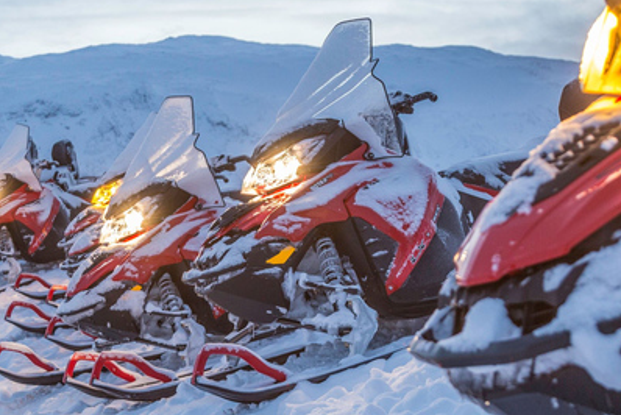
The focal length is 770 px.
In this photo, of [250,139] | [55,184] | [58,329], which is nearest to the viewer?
[58,329]

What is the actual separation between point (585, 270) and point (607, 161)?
0.71 ft

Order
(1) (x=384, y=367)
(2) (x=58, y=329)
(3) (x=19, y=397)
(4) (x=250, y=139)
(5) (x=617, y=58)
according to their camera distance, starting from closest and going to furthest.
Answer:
(5) (x=617, y=58) < (1) (x=384, y=367) < (3) (x=19, y=397) < (2) (x=58, y=329) < (4) (x=250, y=139)

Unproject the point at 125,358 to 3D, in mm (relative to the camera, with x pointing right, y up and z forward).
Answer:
(-995, -809, 4049)

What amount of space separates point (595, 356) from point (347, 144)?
127 inches

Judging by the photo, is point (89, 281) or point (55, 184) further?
point (55, 184)

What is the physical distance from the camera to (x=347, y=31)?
479 cm

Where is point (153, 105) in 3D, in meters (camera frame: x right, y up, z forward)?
(-8.05, 5.19, 39.83)

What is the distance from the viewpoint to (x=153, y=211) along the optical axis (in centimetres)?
542

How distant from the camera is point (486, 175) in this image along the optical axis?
5056 millimetres

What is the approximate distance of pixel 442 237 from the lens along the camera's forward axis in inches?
164

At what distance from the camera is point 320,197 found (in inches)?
162

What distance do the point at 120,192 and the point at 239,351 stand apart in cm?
246

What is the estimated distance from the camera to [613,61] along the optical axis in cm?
165

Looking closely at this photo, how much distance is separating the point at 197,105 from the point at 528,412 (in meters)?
36.2

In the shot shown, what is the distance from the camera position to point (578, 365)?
129cm

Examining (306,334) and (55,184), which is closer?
(306,334)

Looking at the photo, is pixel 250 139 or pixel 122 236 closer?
pixel 122 236

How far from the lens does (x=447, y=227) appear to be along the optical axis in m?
4.21

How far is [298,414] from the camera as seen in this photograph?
344 centimetres

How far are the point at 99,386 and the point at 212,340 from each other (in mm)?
1135

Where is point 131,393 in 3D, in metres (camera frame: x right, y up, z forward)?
(-0.94, -0.98, 3.93)

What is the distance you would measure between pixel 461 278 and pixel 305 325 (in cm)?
258
